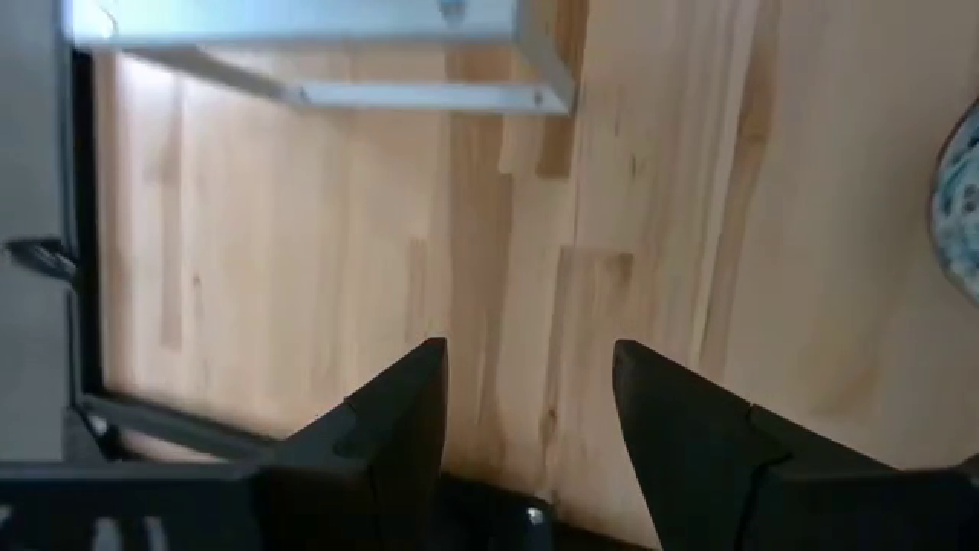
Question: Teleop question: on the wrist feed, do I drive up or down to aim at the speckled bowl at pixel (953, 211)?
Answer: Up

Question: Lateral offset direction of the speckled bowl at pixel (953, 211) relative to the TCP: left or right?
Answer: Right

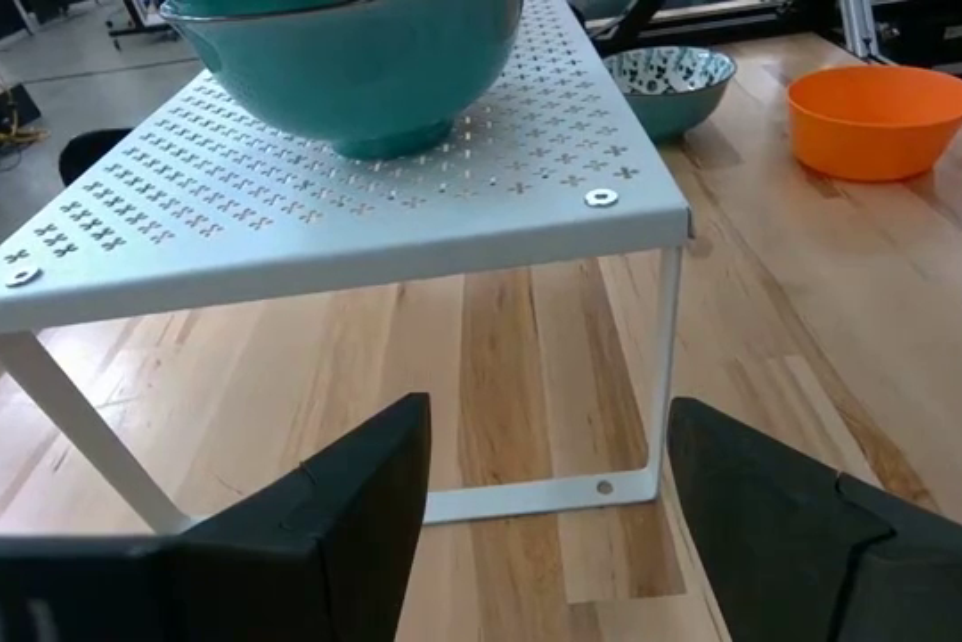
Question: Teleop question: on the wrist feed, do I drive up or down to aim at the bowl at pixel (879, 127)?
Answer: Up

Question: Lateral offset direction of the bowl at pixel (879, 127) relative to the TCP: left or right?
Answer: Right

